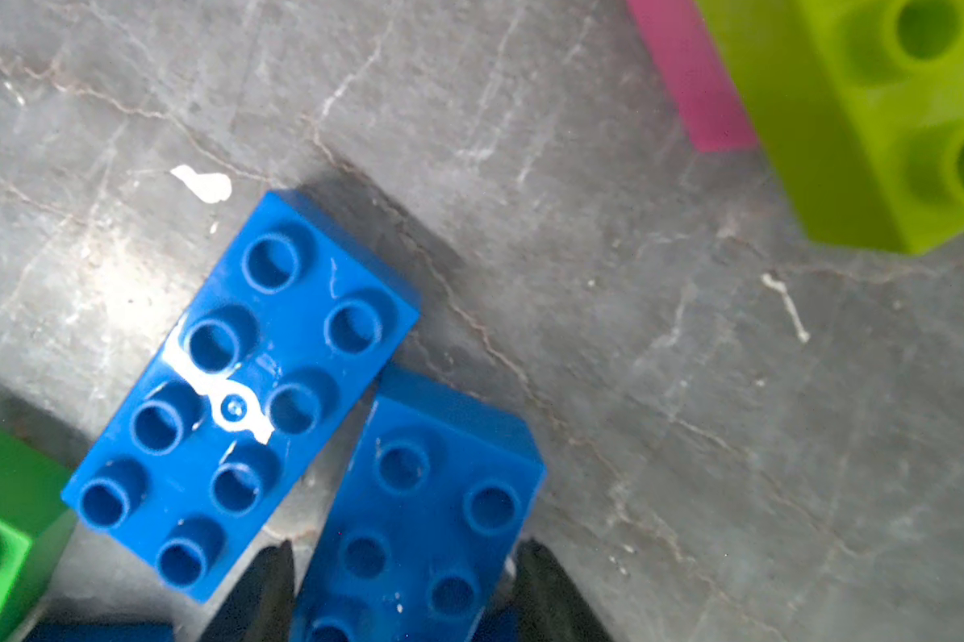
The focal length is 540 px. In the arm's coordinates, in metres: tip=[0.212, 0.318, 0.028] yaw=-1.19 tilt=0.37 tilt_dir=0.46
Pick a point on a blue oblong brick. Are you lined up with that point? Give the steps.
Blue oblong brick: at (427, 450)
Where the gripper would land: (411, 573)
Gap right in the image ≈ 0.003 m
Gap up in the image ≈ 0.023 m
Image right, in the arm's axes = (cos(yaw), sin(yaw)) = (cos(-1.19), sin(-1.19)) = (0.372, -0.928)
Image up, in the arm's axes = (-sin(yaw), cos(yaw)) = (0.928, 0.372)
Move = gap right × image right + gap up × image up = 0.003 × (0.372, -0.928) + 0.023 × (0.928, 0.372) = (0.022, 0.006) m
New position = tip + move = (0.212, 0.318) + (0.022, 0.006) = (0.234, 0.324) m
Length of the move = √(0.022² + 0.006²) = 0.023 m
Lined up (within 0.02 m)? 0.023 ≥ 0.02, so no
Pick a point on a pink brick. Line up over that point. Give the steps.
Pink brick: at (691, 57)
Where the gripper would land: (411, 573)
Gap right in the image ≈ 0.046 m
Gap up in the image ≈ 0.084 m
Image right, in the arm's axes = (cos(yaw), sin(yaw)) = (cos(-1.19), sin(-1.19)) = (0.372, -0.928)
Image up, in the arm's axes = (-sin(yaw), cos(yaw)) = (0.928, 0.372)
Move = gap right × image right + gap up × image up = 0.046 × (0.372, -0.928) + 0.084 × (0.928, 0.372) = (0.095, -0.011) m
New position = tip + move = (0.212, 0.318) + (0.095, -0.011) = (0.307, 0.307) m
Length of the move = √(0.095² + (-0.011)²) = 0.096 m
Already lined up (within 0.02 m)? 0.096 ≥ 0.02, so no
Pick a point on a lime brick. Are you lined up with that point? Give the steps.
Lime brick: at (903, 14)
Where the gripper would land: (411, 573)
Gap right in the image ≈ 0.057 m
Gap up in the image ≈ 0.082 m
Image right, in the arm's axes = (cos(yaw), sin(yaw)) = (cos(-1.19), sin(-1.19)) = (0.372, -0.928)
Image up, in the arm's axes = (-sin(yaw), cos(yaw)) = (0.928, 0.372)
Move = gap right × image right + gap up × image up = 0.057 × (0.372, -0.928) + 0.082 × (0.928, 0.372) = (0.097, -0.022) m
New position = tip + move = (0.212, 0.318) + (0.097, -0.022) = (0.309, 0.296) m
Length of the move = √(0.097² + (-0.022)²) = 0.099 m
Lined up (within 0.02 m)? 0.099 ≥ 0.02, so no
